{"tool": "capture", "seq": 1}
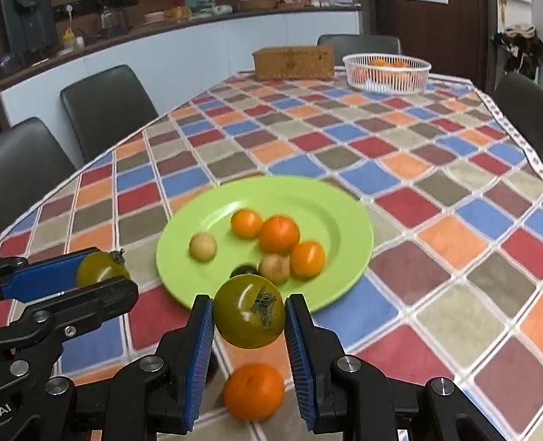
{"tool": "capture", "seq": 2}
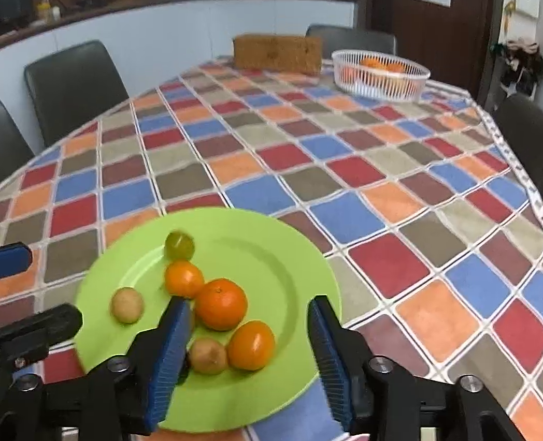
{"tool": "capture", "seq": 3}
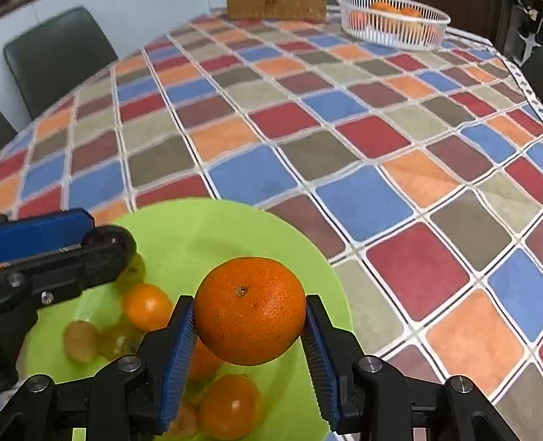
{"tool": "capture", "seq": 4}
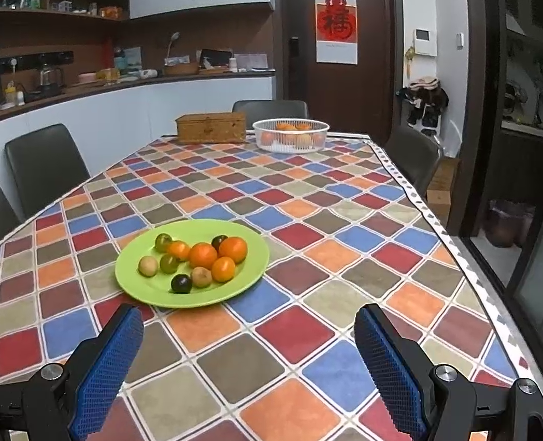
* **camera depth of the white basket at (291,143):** 100.0cm
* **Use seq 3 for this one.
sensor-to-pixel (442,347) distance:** 17.9cm
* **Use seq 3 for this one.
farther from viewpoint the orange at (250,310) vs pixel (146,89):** pixel (146,89)
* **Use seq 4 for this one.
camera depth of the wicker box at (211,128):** 110.0cm
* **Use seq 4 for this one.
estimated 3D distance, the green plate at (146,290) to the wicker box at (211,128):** 84.7cm
